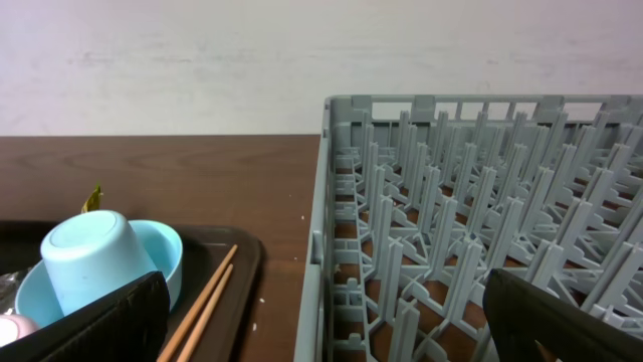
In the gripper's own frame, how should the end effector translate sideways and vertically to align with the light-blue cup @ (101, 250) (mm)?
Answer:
156 mm left; 72 mm down
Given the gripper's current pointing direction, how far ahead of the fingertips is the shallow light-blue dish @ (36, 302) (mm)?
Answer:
around 115 mm
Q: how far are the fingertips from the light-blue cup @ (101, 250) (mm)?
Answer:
around 208 mm
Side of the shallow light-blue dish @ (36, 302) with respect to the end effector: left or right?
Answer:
left
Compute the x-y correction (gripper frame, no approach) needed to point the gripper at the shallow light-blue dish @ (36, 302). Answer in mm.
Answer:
219 mm left; 119 mm down
